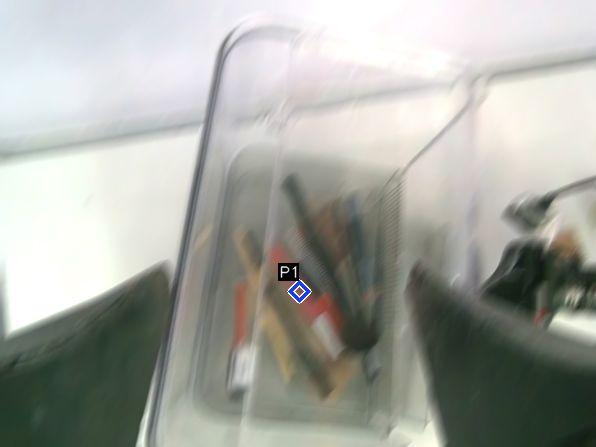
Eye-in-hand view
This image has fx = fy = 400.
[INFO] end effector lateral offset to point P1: Right: 0.8 cm
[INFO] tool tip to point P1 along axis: 12.1 cm
